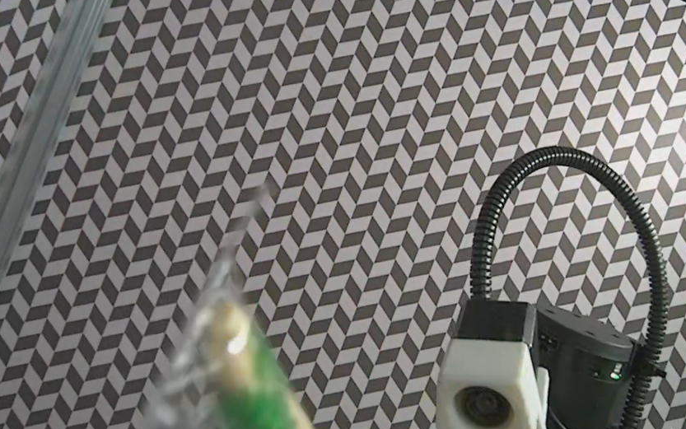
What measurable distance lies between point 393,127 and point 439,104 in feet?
0.210

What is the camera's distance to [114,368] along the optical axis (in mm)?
740

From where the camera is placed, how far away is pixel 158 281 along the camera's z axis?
729 mm

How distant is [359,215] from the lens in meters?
0.699

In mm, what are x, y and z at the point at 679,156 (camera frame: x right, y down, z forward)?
(433, -69, 651)

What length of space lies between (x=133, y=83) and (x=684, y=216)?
2.330ft

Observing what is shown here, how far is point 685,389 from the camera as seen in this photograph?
66.3cm

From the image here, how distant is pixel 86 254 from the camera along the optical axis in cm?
73.6

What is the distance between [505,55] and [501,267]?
0.251m

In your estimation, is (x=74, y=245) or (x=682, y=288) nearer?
(x=682, y=288)

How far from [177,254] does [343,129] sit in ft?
0.823

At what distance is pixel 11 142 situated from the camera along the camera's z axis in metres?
0.706

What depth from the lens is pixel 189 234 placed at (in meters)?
0.722

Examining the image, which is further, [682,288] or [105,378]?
[105,378]

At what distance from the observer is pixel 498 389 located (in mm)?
189

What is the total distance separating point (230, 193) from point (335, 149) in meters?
0.140

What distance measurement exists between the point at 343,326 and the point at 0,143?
1.451 ft

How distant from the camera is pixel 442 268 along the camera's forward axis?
0.690m

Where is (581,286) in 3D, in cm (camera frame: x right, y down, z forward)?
(30.4, 8.5, 66.8)

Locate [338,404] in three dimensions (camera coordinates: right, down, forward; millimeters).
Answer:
(2, 221, 713)
